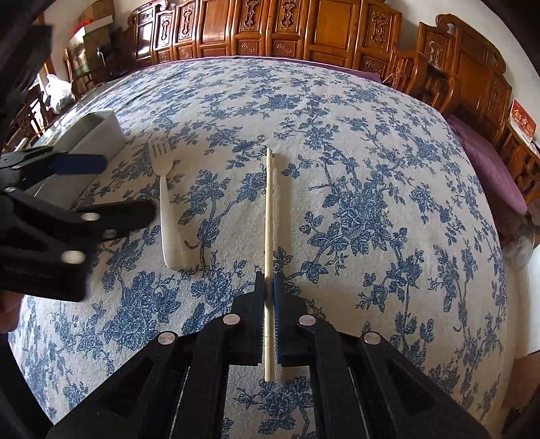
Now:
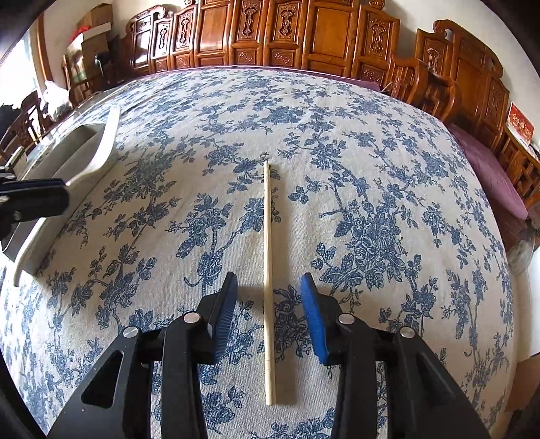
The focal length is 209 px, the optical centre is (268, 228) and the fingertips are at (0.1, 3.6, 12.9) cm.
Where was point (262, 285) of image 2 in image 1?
[255, 247]
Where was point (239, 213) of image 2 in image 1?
[236, 186]
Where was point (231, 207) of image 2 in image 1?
[229, 181]
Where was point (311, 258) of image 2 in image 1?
[299, 223]
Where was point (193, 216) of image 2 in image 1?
[195, 189]
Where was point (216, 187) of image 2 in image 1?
[216, 165]
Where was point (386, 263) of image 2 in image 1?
[371, 232]
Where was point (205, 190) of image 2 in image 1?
[206, 167]
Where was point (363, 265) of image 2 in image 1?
[349, 233]
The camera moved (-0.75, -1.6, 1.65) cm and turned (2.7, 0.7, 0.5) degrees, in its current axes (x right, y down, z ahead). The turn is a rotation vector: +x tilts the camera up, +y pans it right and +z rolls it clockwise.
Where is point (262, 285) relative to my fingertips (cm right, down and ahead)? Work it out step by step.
Same point in image 1: (255, 247)
Lens distortion: small
Corrected for the turn = (255, 247) rotated by (-2.7, -0.7, -0.5) degrees = (253, 257)
Parallax in y = 257 − 285 = -28 px
Pixels from centre = 257 − 228 = 29 px
Depth = (focal length × move down − pixels from centre × move ahead) ÷ parallax = (209 × (-1.6) − 29 × 1.65) ÷ (-28) = (-334.4 − 47.85) ÷ (-28) = -382.25 ÷ (-28) = 13.7 cm
Right of the camera ≈ -0.4 cm
Down from the camera ≈ 3.9 cm
From the fingertips = (right, down, depth) − fingertips = (-0.4, 3.9, 13.7) − (0.1, 3.6, 12.9) = (-0.5, 0.3, 0.8) cm
Between the fingers? maybe
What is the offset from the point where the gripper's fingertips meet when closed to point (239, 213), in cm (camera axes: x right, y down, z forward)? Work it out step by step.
Same point in image 1: (236, 186)
Lens distortion: small
Corrected for the turn = (236, 186) rotated by (-2.7, -0.7, -0.5) degrees = (233, 196)
Parallax in y = 196 − 213 = -17 px
Pixels from centre = 196 − 228 = -32 px
Depth = (focal length × move down − pixels from centre × move ahead) ÷ parallax = (209 × (-1.6) − (-32) × 1.65) ÷ (-17) = (-334.4 − (-52.8)) ÷ (-17) = -281.6 ÷ (-17) = 16.6 cm
Right of the camera = (x − centre x) × depth ÷ focal length = (239 − 268) × 16.6 ÷ 209 = -2.3 cm
Down from the camera = (y − centre y) × depth ÷ focal length = (213 − 228) × 16.6 ÷ 209 = -1.2 cm
From the fingertips = (right, down, depth) − fingertips = (-2.3, -1.2, 16.6) − (0.1, 3.6, 12.9) = (-2.4, -4.8, 3.7) cm
Between the fingers? no
